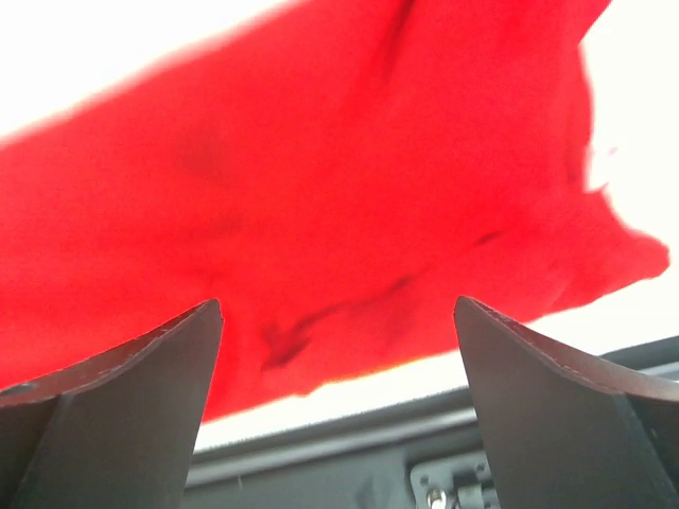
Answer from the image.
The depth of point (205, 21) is 7.2 inches.
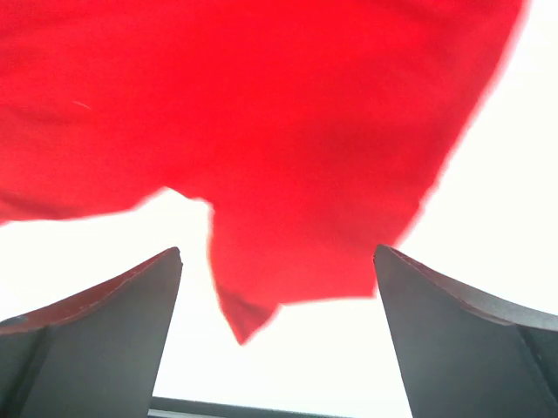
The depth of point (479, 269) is 10.6 inches.
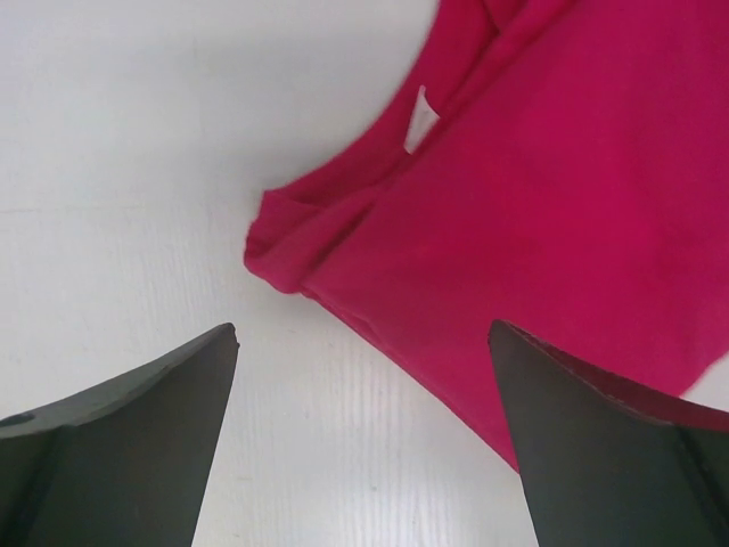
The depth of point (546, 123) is 8.7 inches.
